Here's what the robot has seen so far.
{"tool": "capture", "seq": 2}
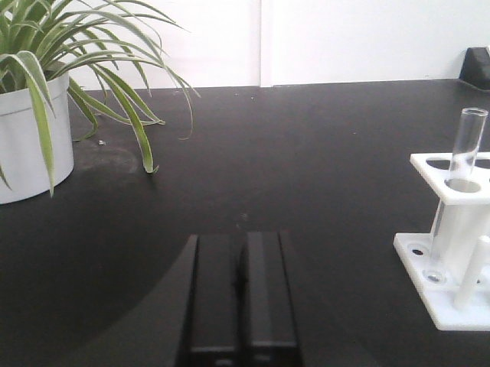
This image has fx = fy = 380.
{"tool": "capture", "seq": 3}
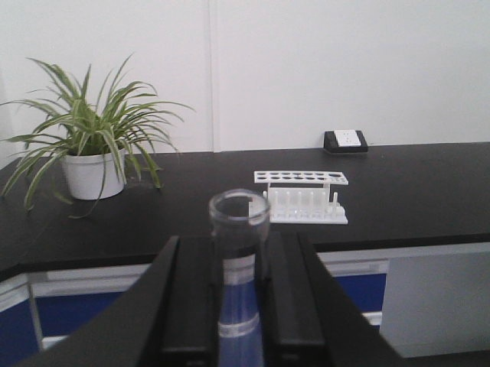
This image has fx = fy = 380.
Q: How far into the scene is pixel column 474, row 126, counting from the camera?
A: 1580 mm
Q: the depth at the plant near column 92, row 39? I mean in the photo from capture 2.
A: 490 mm
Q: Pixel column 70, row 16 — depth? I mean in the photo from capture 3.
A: 1260 mm
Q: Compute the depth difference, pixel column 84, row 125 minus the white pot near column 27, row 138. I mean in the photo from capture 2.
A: 232 mm
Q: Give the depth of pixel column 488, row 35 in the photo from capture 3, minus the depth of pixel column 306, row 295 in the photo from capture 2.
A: 1376 mm
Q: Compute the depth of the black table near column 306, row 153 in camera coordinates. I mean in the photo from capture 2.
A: 537 mm
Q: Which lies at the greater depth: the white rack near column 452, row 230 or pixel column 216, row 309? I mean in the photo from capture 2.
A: the white rack near column 452, row 230
